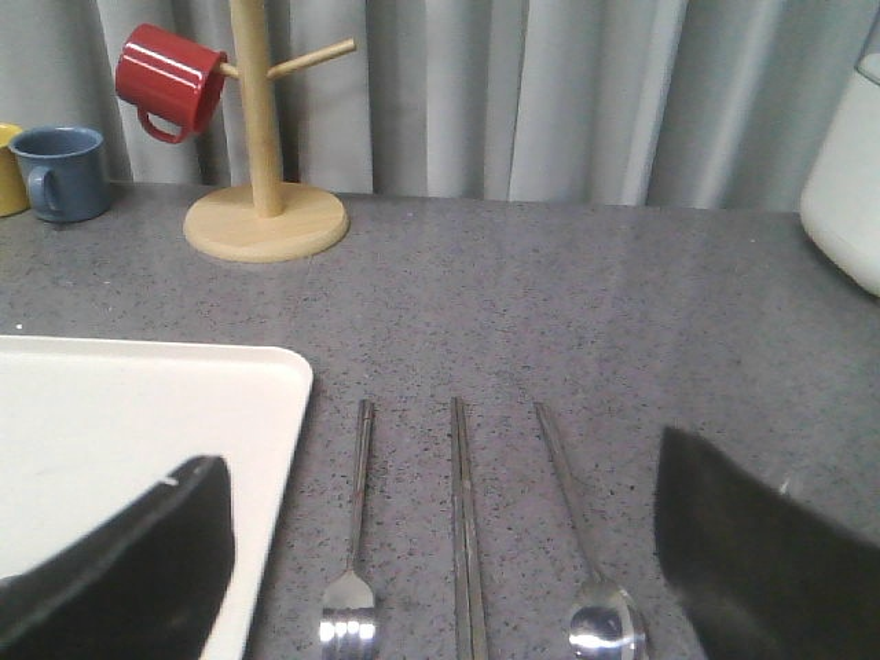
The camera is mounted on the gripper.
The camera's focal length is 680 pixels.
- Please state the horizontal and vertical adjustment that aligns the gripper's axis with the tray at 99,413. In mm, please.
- The alignment correction needed for the tray at 99,413 in the end effector's frame is 213 millimetres to the left and 134 millimetres down.
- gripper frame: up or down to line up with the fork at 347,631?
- To aim directly at the fork at 347,631, the end effector must shift, in its own frame, down.
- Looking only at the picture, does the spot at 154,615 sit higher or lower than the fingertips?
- In the picture, the spot at 154,615 appears lower than the fingertips.
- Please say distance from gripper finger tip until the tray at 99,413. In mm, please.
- roughly 372 millimetres
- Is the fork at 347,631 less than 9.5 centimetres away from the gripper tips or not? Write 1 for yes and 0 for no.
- 0
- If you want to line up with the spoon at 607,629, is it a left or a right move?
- Going by the photo, right.
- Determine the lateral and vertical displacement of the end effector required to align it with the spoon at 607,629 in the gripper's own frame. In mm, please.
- Move the gripper 76 millimetres to the right and 180 millimetres down.
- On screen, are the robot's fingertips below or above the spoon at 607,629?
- The robot's fingertips appear above the spoon at 607,629 in the photo.
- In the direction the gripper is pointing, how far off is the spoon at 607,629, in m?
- About 0.151 metres.
